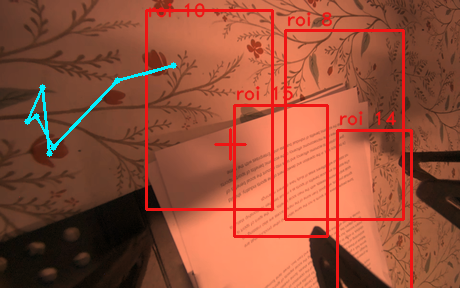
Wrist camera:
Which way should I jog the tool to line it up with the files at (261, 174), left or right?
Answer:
right
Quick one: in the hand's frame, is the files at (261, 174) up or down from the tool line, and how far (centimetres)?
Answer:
0.3 centimetres up
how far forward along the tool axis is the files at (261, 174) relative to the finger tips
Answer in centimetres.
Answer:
approx. 5.2 centimetres
